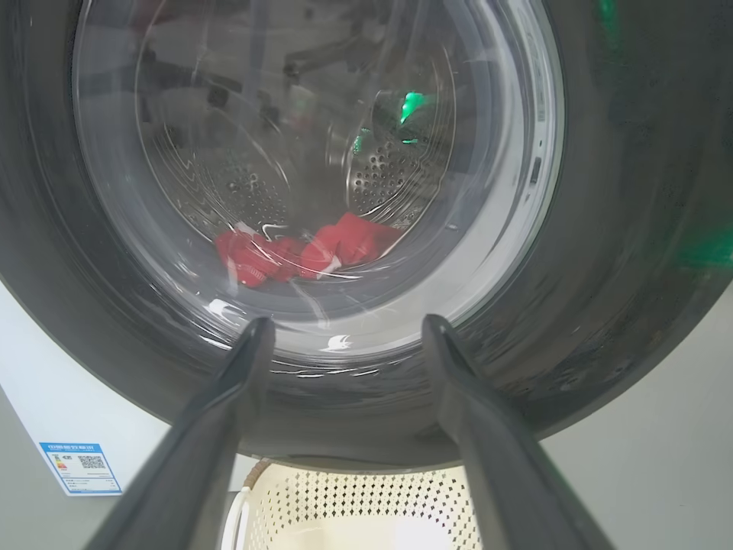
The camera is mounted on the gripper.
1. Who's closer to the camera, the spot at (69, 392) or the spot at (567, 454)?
the spot at (69, 392)
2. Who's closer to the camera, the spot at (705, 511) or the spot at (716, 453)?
the spot at (705, 511)
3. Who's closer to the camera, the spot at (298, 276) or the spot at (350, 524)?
the spot at (298, 276)
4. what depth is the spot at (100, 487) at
about 44.1 cm
